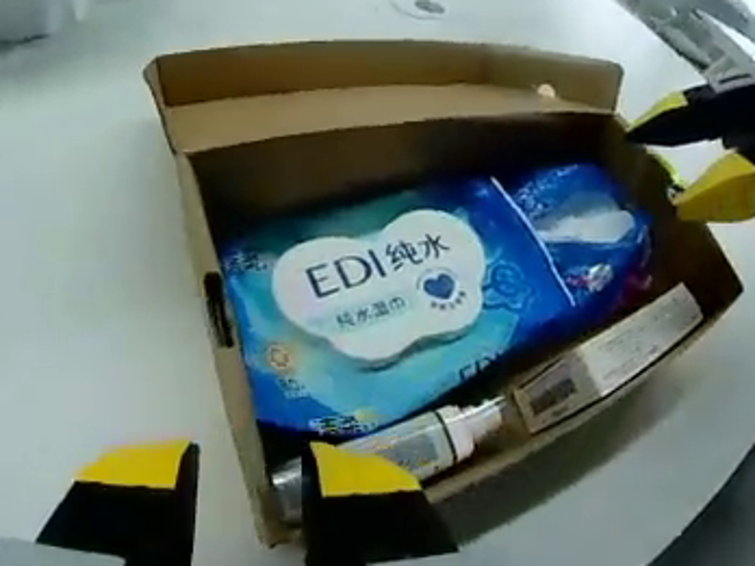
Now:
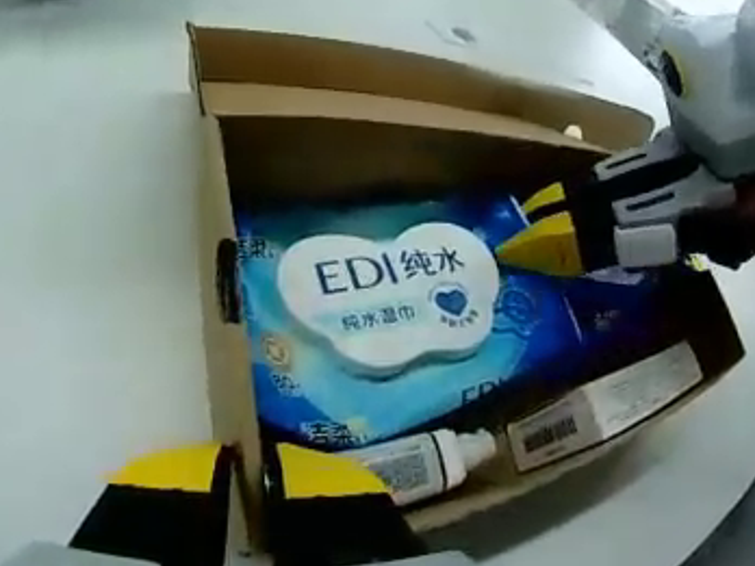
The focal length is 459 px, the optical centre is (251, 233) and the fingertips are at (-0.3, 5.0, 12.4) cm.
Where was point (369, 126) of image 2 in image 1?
[338, 133]
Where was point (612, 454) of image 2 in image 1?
[618, 405]
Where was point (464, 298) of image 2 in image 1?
[452, 281]
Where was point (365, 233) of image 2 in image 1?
[350, 232]
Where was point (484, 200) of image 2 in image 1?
[462, 181]
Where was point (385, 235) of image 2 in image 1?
[369, 231]
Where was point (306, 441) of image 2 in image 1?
[318, 436]
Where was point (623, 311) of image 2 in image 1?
[613, 268]
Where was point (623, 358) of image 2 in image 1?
[616, 314]
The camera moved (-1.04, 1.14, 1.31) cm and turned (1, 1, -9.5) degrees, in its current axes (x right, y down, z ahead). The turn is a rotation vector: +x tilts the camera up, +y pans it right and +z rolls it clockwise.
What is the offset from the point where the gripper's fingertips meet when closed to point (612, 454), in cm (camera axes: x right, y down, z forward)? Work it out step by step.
In image 1: (618, 405)
Lens distortion: too large to triangulate
Depth ≈ 18.7 cm
Right of the camera ≈ 21.8 cm
Down from the camera ≈ 13.3 cm
From the fingertips = (right, down, depth) − fingertips = (21.8, 13.3, 18.7) − (-0.3, 5.0, 12.4) = (22.1, 8.3, 6.3) cm
Between the fingers? no
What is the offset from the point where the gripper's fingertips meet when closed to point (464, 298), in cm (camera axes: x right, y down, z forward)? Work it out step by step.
In image 1: (452, 281)
Lens distortion: too large to triangulate
Depth ≈ 19.2 cm
Right of the camera ≈ 9.7 cm
Down from the camera ≈ 3.0 cm
From the fingertips = (right, down, depth) − fingertips = (9.7, 3.0, 19.2) − (-0.3, 5.0, 12.4) = (10.0, -2.0, 6.8) cm
Between the fingers? no
